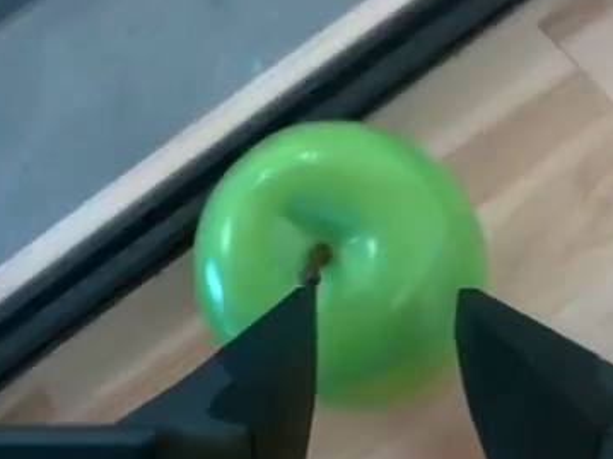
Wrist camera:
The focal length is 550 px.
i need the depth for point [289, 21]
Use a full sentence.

Point [289, 21] lies at roughly 117cm from the camera.

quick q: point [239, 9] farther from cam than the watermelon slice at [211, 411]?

I can't tell, because I don't see any watermelon slice.

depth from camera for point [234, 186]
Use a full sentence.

The image puts point [234, 186] at a depth of 14cm.

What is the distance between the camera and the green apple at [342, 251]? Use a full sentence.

Looking through the camera, the green apple at [342, 251] is about 14cm away.

